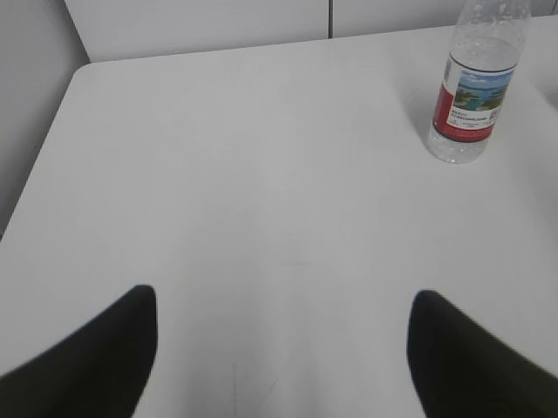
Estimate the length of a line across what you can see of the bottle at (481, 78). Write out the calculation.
Physical size ≈ 5.7 cm
Endpoints: (446, 67), (506, 87)
Size in pixels = sqrt((506 - 446)^2 + (87 - 67)^2) = 63 px
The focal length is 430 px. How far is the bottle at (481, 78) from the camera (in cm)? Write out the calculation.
Depth = focal length * physical size / size in pixels = 430 * 5.7 / 63 = 38.9 cm
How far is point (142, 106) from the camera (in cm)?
60.1
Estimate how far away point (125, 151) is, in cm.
53.9
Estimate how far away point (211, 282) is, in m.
0.401
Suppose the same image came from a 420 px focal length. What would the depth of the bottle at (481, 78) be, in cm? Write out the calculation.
Depth = focal length * physical size / size in pixels = 420 * 5.7 / 63 = 38.0 cm
